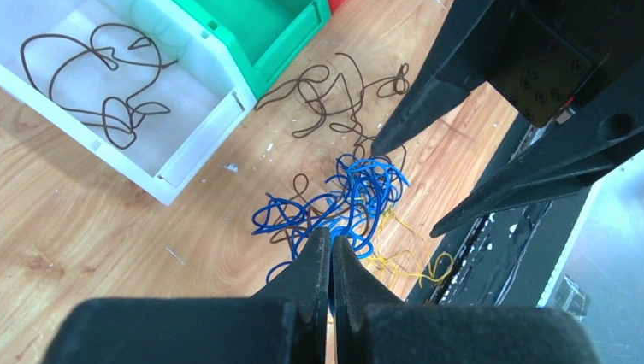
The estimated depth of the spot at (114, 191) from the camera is 318 millimetres.
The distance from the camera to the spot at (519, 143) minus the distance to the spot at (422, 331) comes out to 443 millimetres.
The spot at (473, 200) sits 150 millimetres from the camera.
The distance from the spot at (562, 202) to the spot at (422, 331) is 541 millimetres.
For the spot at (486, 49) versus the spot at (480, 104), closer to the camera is the spot at (486, 49).
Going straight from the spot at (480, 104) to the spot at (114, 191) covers 415 millimetres.
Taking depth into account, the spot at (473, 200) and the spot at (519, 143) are 384 millimetres apart.
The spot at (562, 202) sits 476 millimetres from the camera.
